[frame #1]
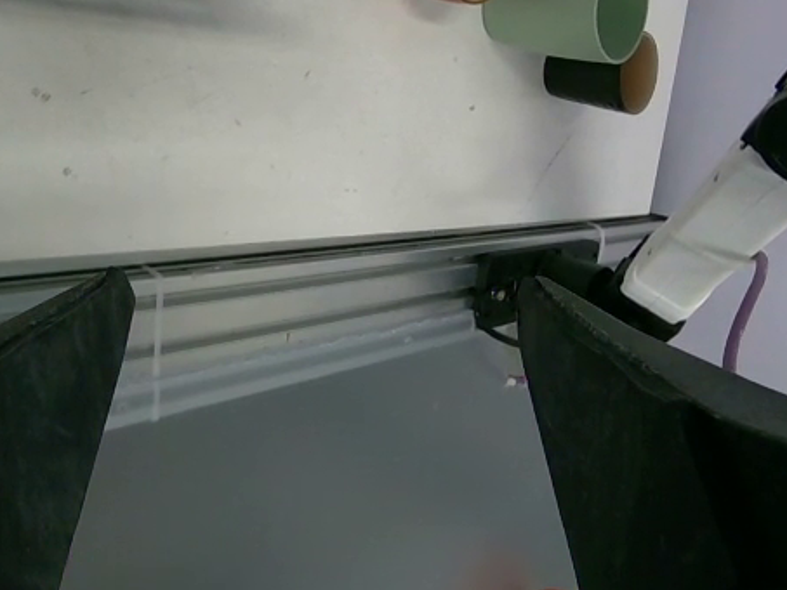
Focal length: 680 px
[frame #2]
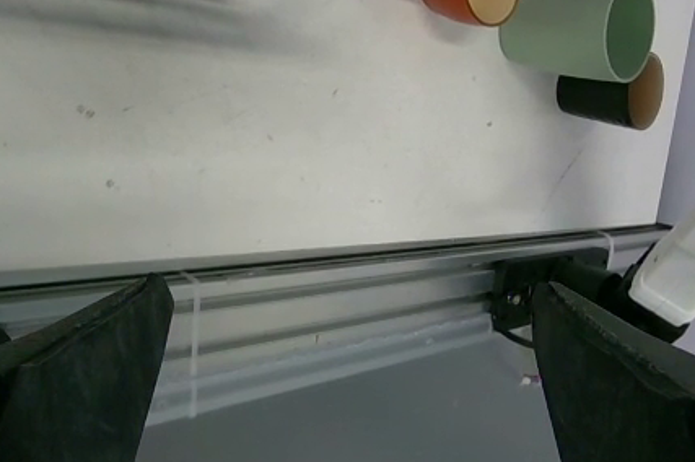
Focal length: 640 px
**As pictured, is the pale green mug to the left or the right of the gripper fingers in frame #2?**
Right.

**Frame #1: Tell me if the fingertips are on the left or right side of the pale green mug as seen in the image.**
Left.

